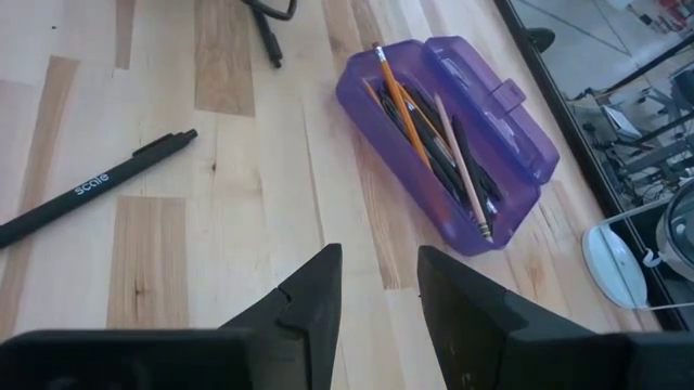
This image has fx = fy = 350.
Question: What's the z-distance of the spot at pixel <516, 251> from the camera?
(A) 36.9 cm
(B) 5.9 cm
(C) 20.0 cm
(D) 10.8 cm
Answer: A

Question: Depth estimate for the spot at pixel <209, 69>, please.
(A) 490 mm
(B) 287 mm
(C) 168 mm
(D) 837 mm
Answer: B

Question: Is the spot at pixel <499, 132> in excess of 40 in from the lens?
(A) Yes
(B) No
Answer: B

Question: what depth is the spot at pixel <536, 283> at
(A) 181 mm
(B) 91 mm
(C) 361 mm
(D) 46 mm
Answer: C

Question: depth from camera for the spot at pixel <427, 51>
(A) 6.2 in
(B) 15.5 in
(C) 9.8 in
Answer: B

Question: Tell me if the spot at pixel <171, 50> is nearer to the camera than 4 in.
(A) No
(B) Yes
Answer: A

